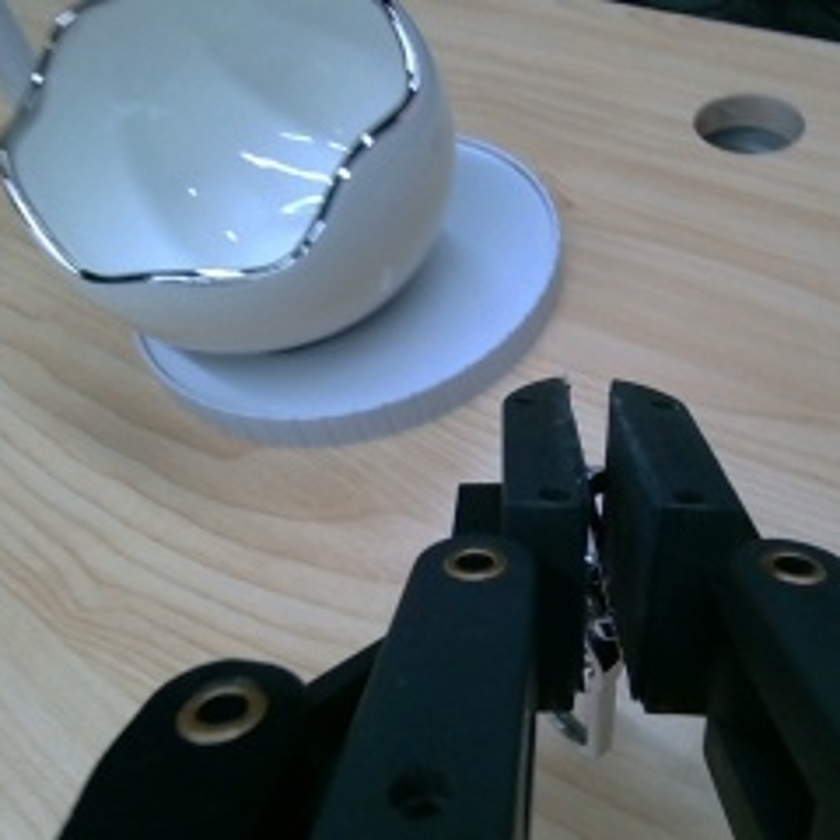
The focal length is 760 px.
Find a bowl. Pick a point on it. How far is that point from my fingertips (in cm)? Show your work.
Where the fingertips would meet: at (584, 464), depth ~ 11.2 cm
Bowl: at (229, 134), depth ~ 28.5 cm
Forward = object depth - fingertip depth = 28.5 - 11.2 = 17.3 cm
Right of the fingertips ~ -12.0 cm
Down from the fingertips ~ -11.4 cm
Straight-line distance = sqrt(forward**2 + right**2 + down**2) = sqrt(17.3**2 + (-12.0)**2 + (-11.4)**2) = 23.9 cm
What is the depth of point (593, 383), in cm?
26.5
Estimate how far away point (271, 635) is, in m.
0.219
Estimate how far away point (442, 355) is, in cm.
26.0
